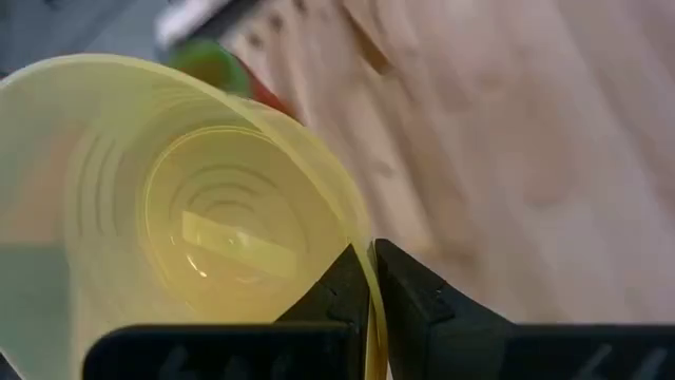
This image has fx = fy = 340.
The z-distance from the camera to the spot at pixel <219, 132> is 13.4 centimeters.
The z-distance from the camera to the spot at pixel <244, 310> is 14.9 centimeters.
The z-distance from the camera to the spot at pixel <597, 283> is 28.2 centimeters.
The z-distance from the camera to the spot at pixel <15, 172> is 12.6 centimeters.
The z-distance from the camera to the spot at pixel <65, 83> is 11.1 centimeters.
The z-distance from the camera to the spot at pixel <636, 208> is 27.8 centimeters.
